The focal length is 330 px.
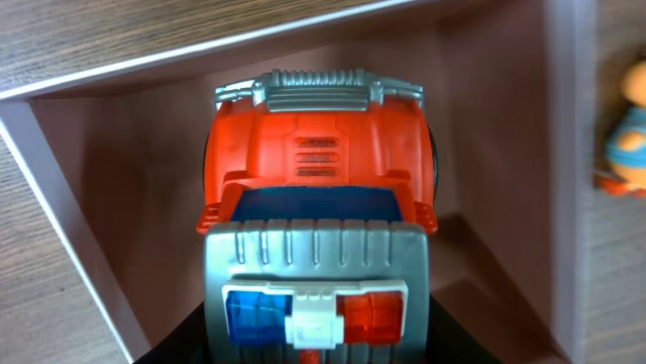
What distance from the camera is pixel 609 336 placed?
31.3 centimetres

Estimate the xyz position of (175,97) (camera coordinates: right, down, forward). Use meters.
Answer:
(-0.080, -0.046, 0.176)

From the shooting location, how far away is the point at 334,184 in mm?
68

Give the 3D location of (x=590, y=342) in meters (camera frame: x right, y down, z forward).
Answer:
(0.256, 0.152, 0.310)

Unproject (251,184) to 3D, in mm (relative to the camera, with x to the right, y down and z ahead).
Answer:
(-15, 0, 69)

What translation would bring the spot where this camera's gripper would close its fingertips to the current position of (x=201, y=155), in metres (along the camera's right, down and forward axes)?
(-0.068, -0.050, 0.091)

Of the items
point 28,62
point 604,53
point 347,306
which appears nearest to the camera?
point 347,306

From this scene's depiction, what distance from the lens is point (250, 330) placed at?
0.204 ft

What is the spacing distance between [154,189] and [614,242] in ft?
1.191

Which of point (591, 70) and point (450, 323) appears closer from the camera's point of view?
point (450, 323)

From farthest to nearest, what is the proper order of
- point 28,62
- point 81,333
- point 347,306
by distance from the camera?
point 81,333 → point 28,62 → point 347,306

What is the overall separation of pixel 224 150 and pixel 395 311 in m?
0.048

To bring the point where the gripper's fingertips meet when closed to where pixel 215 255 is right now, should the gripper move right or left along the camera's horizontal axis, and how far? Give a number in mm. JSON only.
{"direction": "left", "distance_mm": 19}

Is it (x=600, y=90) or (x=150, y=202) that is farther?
(x=600, y=90)

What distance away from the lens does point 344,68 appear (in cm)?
19.0

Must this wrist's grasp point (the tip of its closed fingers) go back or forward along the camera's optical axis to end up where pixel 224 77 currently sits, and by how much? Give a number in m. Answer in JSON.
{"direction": "forward", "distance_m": 0.082}

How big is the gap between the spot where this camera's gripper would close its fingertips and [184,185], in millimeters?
126

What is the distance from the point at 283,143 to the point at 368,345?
4.4 centimetres

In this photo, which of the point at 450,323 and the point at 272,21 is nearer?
the point at 450,323

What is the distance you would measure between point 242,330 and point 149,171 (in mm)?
148

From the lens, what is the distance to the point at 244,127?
0.236 feet

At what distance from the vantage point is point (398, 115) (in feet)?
0.241

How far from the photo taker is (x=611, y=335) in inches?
12.35

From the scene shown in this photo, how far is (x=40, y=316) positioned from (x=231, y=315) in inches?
8.01

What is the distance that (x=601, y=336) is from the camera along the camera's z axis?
0.310 m

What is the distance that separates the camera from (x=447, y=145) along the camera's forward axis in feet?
0.709

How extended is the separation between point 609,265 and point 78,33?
42.1 centimetres
